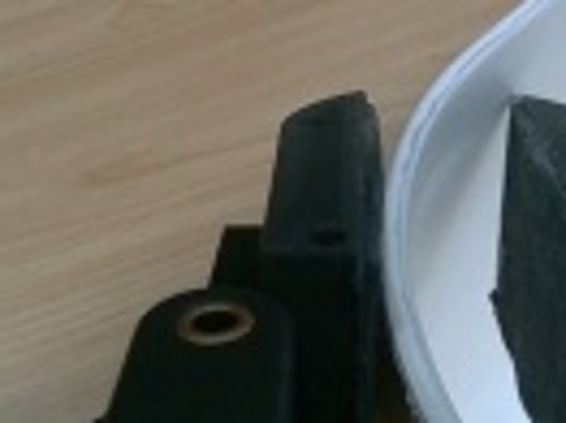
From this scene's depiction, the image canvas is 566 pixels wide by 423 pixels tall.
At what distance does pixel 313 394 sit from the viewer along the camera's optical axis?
3.13 inches

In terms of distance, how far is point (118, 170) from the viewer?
266mm

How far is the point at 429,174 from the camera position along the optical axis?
0.354 feet

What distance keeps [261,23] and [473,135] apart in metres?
0.193

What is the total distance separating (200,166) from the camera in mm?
268

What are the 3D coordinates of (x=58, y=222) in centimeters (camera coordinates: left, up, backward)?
(5.9, -0.3, -25.4)

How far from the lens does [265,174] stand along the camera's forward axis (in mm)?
268

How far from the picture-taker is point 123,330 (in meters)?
0.237

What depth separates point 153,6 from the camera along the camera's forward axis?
307mm

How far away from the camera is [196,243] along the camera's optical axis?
0.831ft

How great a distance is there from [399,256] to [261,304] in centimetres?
1.9

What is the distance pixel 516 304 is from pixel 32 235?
0.589 feet

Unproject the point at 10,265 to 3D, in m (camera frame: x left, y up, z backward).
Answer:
(0.069, -0.013, -0.246)

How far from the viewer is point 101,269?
247 millimetres

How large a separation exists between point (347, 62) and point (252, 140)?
4.6 centimetres

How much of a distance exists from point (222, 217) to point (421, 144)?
15.9 centimetres

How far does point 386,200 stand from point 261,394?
35 millimetres

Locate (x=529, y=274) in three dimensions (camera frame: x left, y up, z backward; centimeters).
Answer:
(-2.4, -0.6, -9.0)
